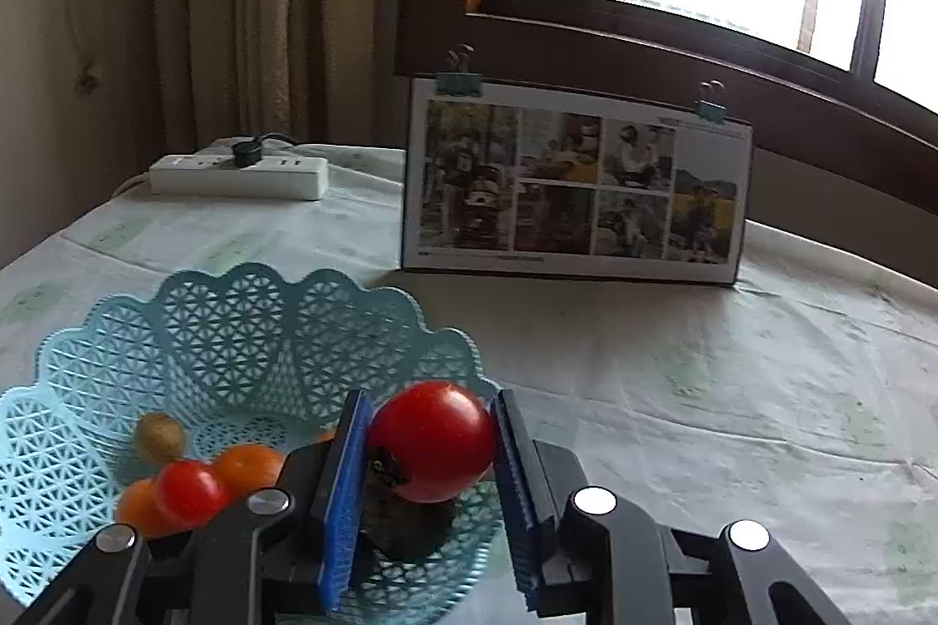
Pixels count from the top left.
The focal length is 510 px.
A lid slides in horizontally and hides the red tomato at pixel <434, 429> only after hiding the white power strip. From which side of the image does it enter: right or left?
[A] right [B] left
B
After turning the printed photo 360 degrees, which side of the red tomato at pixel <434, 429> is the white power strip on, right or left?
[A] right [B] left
B
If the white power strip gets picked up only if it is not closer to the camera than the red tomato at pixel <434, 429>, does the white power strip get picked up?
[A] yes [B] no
A
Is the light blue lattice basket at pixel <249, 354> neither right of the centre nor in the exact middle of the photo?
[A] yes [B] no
A
